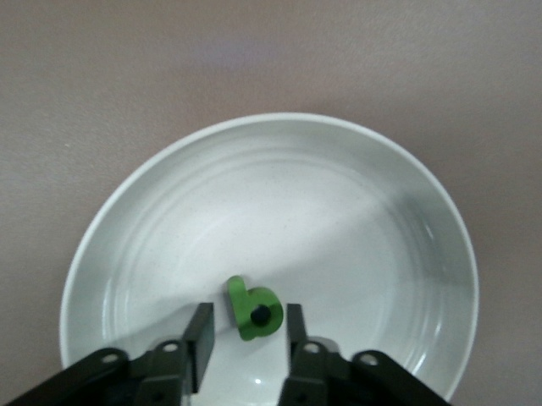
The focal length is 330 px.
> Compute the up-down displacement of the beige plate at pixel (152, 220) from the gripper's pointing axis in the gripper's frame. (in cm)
5.3 cm up.
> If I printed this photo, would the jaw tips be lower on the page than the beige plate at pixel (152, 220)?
Yes.
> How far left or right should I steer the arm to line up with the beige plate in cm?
4.5 cm left.
